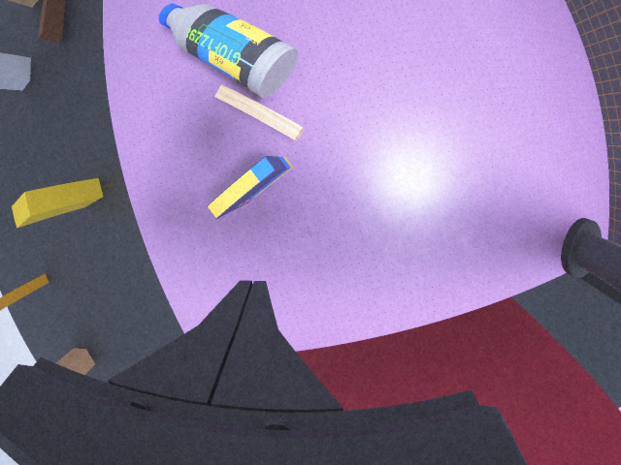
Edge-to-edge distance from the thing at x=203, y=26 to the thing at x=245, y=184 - 0.062 metres
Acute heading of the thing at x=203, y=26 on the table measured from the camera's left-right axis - 37 deg
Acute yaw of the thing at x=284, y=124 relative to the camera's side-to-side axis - 31 deg
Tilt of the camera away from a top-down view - 16 deg
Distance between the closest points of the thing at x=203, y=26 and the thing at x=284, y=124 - 0.008 metres
